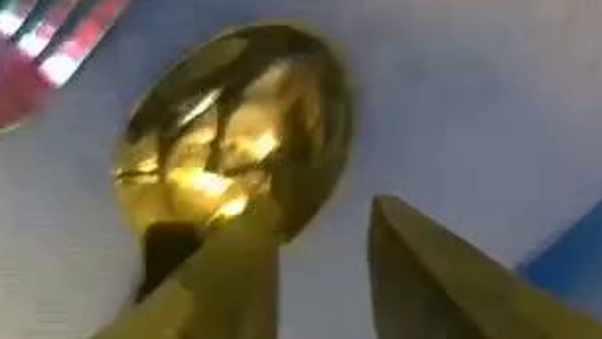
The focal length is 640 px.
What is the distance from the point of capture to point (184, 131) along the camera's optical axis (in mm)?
124

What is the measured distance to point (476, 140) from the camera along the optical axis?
14.4 centimetres

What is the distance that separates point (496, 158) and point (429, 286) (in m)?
0.075

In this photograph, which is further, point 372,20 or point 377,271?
point 372,20

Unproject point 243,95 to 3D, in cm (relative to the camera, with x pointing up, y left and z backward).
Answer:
(1.4, 1.1, -12.2)

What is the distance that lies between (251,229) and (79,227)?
69 millimetres

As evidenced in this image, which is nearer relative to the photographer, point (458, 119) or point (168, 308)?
point (168, 308)

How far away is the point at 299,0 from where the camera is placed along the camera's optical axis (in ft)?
0.429

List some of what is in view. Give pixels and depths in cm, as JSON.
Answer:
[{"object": "spoon", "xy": [227, 133], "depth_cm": 12.3}, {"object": "fork", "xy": [20, 14], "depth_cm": 12.6}]

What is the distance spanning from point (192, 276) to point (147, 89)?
0.228ft

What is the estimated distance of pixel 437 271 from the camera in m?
0.079

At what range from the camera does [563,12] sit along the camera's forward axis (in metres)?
0.136

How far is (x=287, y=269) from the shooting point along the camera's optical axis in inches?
5.94

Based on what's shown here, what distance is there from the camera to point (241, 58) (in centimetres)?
12.3

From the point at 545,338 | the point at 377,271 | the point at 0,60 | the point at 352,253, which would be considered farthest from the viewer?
the point at 352,253

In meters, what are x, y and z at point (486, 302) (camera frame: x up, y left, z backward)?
(-0.014, -0.020, -0.071)

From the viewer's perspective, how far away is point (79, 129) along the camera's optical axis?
0.136m

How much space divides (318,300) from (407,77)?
0.185 feet
